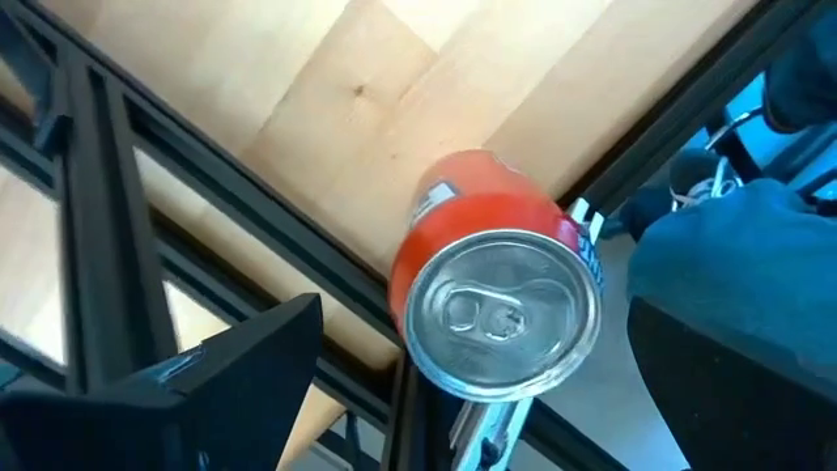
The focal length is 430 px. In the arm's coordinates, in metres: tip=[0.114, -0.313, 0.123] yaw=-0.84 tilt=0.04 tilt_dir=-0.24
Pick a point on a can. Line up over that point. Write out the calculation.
Can: at (495, 279)
Going straight down, the gripper lands at: (459, 305)
Offset right in the image ≈ 0.009 m
Offset up in the image ≈ 0.008 m
Image right, in the arm's axes = (cos(yaw), sin(yaw)) = (cos(-0.84), sin(-0.84)) = (0.667, -0.745)
Image up, in the arm's axes = (-sin(yaw), cos(yaw)) = (0.745, 0.667)
Move = offset right * image right + offset up * image up = 0.009 * (0.667, -0.745) + 0.008 * (0.745, 0.667) = (0.012, -0.001) m
New position = tip + move = (0.114, -0.313) + (0.012, -0.001) = (0.126, -0.314) m
Length of the move = sqrt(0.012^2 + (-0.001)^2) = 0.012 m
Lined up before moving (within 0.02 m)? 0.012 < 0.02, so yes
